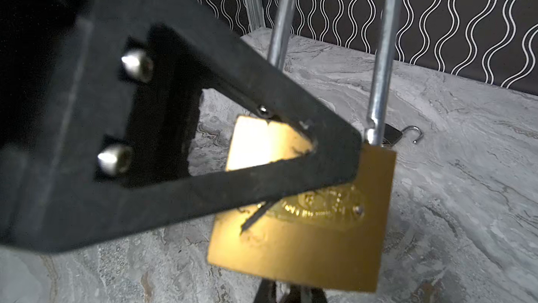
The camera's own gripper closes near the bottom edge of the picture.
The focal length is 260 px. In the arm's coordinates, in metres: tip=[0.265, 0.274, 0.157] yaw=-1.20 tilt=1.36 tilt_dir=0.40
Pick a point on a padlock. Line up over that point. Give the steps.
Padlock: pixel (313, 242)
Where the gripper would land: (286, 287)
Gap right in the picture ≈ 0.011 m
Gap up in the picture ≈ 0.002 m
Picture right, in the arm's axes = (cos(yaw), sin(yaw)) = (cos(-1.20), sin(-1.20)) = (0.362, -0.932)
Picture up, in the arm's axes = (-sin(yaw), cos(yaw)) = (0.932, 0.362)
Move = gap right * picture right + gap up * picture up = 0.011 * (0.362, -0.932) + 0.002 * (0.932, 0.362) = (0.006, -0.010) m
New position = tip + move = (0.265, 0.274) + (0.006, -0.010) = (0.271, 0.264) m
Length of the move = sqrt(0.006^2 + (-0.010)^2) = 0.012 m
Lined up before the move (within 0.02 m)? 0.012 < 0.02, so yes
